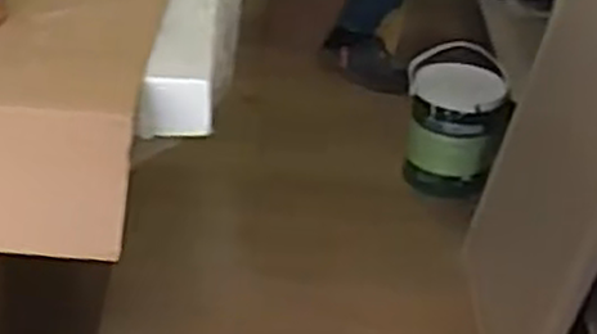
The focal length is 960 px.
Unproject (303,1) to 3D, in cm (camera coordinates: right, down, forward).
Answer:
(0.8, -39.6, 235.1)

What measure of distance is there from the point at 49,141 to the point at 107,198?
0.159 feet

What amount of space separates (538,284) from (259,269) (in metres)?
0.83

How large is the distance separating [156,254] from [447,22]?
908 millimetres

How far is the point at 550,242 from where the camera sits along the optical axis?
132.6cm

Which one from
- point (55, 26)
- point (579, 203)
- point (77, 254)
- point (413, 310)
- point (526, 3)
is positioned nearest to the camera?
point (77, 254)

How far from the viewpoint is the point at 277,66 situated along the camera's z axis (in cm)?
240.7

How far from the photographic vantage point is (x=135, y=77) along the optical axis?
1.856 ft

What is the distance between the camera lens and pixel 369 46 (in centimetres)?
231.1

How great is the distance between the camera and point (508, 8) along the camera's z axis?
219.3 centimetres

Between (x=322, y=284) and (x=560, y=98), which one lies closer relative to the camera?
(x=560, y=98)

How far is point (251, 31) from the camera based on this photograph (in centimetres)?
239.5

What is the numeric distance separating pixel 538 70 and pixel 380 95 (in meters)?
0.86

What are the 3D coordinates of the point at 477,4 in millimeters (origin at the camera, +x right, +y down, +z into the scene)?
(411, -376, 2312)

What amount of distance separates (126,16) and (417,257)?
4.891 ft

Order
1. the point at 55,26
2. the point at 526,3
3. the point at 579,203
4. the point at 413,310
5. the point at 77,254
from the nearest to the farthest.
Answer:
the point at 77,254
the point at 55,26
the point at 579,203
the point at 413,310
the point at 526,3

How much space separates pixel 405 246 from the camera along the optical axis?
2108 mm

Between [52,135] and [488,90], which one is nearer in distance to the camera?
[52,135]

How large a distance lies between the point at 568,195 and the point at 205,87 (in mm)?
821

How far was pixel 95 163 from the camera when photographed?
54.0 centimetres

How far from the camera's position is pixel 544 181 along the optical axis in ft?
4.55

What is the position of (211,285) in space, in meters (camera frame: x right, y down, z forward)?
(-0.178, 0.244, 1.959)

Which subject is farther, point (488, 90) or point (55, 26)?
point (488, 90)
